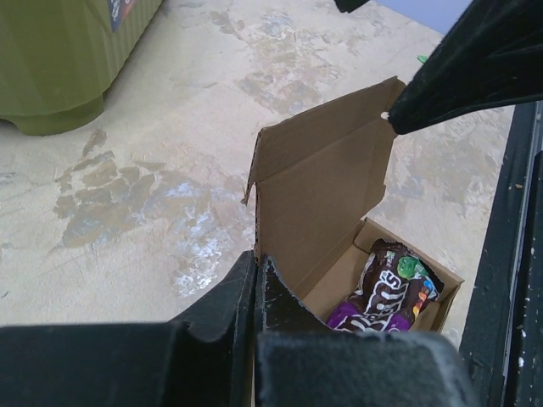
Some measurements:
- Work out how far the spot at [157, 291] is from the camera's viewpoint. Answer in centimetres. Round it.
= 22
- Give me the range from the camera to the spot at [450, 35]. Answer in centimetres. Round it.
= 10
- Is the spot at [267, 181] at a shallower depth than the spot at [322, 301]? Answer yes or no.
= yes
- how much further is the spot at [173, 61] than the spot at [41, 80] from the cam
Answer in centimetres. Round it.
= 14
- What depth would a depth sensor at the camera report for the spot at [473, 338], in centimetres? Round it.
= 24
